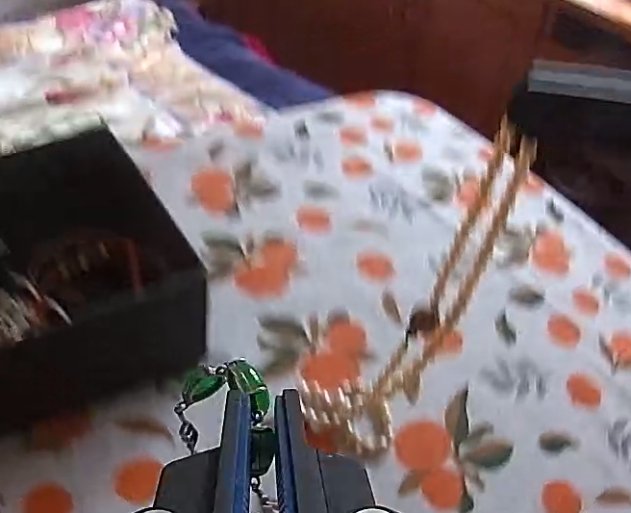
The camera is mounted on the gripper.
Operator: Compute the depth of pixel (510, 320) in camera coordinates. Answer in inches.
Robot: 12.1 inches
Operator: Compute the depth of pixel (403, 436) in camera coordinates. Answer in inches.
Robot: 9.7 inches
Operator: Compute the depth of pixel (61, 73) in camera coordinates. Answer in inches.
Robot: 43.1 inches
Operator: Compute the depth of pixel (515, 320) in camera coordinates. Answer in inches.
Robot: 12.2 inches
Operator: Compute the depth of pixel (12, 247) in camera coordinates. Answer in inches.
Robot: 10.9 inches
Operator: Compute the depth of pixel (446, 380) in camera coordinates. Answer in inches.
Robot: 10.7 inches
